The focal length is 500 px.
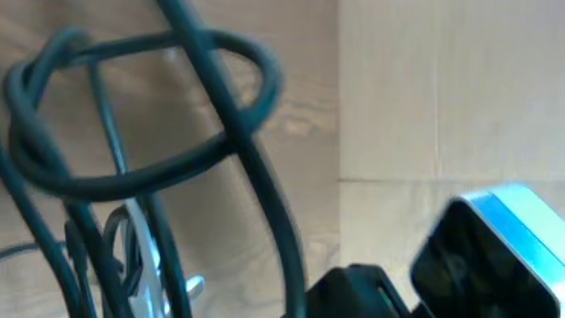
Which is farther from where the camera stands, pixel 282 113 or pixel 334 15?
pixel 334 15

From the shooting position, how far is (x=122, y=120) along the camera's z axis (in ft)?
1.209

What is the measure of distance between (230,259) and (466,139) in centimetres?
51.2

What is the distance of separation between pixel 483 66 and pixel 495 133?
11.3 cm

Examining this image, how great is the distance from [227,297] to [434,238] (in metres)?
0.405

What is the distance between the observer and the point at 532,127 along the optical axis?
829mm

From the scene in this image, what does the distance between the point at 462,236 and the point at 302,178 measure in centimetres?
60.3

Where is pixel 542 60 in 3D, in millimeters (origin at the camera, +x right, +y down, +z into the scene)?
(408, -155, 827)

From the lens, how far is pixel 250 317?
0.574 metres

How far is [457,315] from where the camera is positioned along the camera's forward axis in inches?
5.92

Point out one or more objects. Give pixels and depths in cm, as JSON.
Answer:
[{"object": "loose knot", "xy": [137, 101], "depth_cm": 38.7}]

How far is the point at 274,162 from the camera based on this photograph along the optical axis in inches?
25.62

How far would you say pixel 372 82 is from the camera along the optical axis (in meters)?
0.923

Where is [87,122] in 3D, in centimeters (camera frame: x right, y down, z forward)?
(-13.7, -2.6, 33.5)

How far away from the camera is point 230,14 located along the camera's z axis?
0.540 meters

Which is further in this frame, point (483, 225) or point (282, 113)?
point (282, 113)

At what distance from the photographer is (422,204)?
0.887 metres

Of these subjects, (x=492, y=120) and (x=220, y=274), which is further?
(x=492, y=120)
